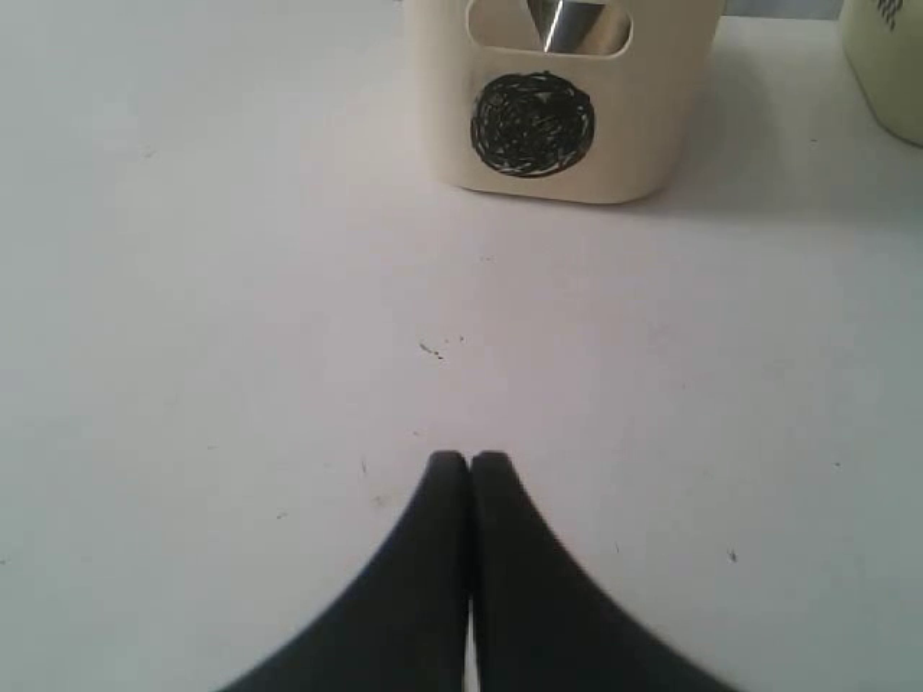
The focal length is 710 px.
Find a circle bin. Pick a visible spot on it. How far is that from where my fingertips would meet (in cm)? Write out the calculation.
Where the fingertips would meet: pixel (468, 503), depth ≈ 12.0 cm
Circle bin: pixel (537, 111), depth ≈ 37.4 cm
Ahead = object depth - fingertip depth = 37.4 - 12.0 = 25.4 cm
Right of the fingertips ≈ 3.9 cm
Down from the fingertips ≈ -13.8 cm
Total distance = √(ahead² + right² + down²) = √(25.4² + 3.9² + (-13.8)²) = 29.2 cm
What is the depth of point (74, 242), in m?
0.39
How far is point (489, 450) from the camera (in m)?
0.29
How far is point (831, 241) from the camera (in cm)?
40.3
